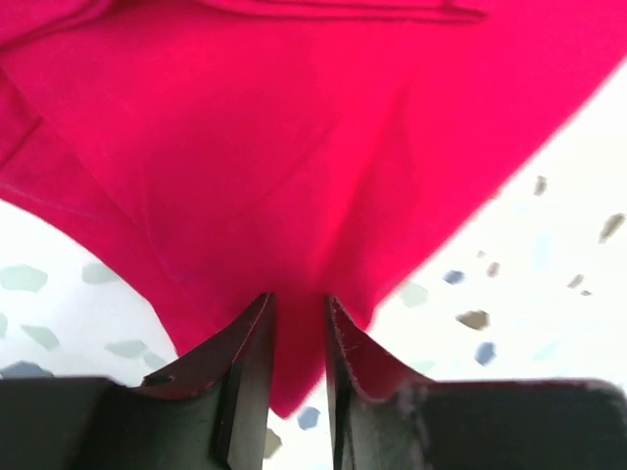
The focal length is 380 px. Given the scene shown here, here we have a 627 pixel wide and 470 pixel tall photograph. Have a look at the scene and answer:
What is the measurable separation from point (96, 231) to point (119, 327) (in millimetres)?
44

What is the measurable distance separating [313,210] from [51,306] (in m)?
0.107

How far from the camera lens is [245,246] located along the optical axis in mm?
141

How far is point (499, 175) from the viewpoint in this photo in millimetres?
141

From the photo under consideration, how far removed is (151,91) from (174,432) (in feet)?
0.333

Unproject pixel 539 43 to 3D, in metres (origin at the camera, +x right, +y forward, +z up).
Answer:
(0.075, 0.129, 0.067)

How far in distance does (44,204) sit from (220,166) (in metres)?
0.057

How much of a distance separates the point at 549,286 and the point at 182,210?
0.182m

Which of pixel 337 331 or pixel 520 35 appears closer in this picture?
pixel 337 331

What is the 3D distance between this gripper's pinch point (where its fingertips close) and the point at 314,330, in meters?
0.015

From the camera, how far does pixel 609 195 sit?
182mm

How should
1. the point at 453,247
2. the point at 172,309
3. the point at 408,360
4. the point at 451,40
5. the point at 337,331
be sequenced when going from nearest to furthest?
1. the point at 337,331
2. the point at 451,40
3. the point at 172,309
4. the point at 453,247
5. the point at 408,360

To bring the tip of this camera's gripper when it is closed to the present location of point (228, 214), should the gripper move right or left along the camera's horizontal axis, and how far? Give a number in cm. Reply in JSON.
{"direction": "left", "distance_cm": 2.4}

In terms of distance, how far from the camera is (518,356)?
0.212 m

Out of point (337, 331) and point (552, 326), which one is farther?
point (552, 326)

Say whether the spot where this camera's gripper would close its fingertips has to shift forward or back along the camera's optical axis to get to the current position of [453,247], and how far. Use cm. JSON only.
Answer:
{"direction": "forward", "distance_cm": 2.5}

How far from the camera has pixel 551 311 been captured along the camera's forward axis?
0.204m

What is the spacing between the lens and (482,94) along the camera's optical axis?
0.132 metres

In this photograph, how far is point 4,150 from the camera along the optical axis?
0.110m

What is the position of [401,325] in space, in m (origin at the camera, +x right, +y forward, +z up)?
(0.039, 0.185, -0.042)

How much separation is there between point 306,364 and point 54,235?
0.105 meters

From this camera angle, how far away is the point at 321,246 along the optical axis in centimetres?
14.6

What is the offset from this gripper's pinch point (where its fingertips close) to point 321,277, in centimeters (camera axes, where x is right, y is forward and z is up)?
(0.9, 0.1, 0.9)

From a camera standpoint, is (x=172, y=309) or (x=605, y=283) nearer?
(x=172, y=309)

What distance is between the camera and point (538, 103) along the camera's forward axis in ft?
0.441

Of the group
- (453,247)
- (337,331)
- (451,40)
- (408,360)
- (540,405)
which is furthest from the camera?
(408,360)

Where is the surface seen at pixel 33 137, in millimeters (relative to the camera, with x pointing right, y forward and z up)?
(-85, 112, 30)
